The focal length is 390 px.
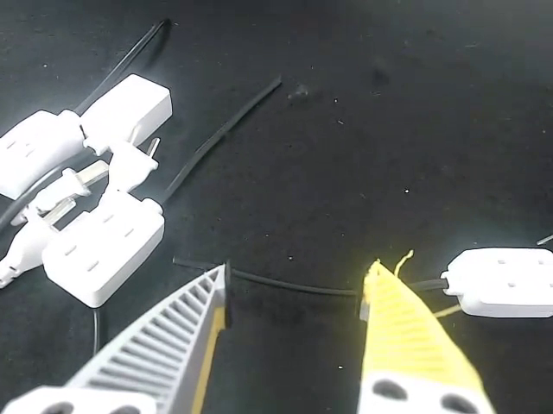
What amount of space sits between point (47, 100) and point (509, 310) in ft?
0.923

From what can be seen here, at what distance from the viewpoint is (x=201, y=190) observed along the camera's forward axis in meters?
0.221

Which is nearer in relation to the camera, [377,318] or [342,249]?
[377,318]

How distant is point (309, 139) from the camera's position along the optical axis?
24.9 centimetres

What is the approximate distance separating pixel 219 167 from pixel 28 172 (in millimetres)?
97

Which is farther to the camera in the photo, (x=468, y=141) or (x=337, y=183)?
(x=468, y=141)

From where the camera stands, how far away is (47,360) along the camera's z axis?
167 mm

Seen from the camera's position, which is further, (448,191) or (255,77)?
(255,77)

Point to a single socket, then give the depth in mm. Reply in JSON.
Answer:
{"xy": [505, 279], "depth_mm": 183}

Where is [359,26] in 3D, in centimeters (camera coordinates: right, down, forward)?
(7.5, -14.3, 32.1)

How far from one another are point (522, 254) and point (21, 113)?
0.290m

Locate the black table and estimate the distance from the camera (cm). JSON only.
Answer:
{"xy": [389, 103], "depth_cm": 27.2}

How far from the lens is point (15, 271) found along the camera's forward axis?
0.585 feet

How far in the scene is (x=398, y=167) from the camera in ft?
0.790

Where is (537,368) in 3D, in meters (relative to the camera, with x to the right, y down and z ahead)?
(0.124, 0.076, 0.179)

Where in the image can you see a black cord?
(294, 288)

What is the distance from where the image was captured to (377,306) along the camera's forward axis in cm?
10.5

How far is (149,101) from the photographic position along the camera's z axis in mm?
228

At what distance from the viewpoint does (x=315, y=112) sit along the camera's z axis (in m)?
0.262

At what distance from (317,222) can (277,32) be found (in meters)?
0.173
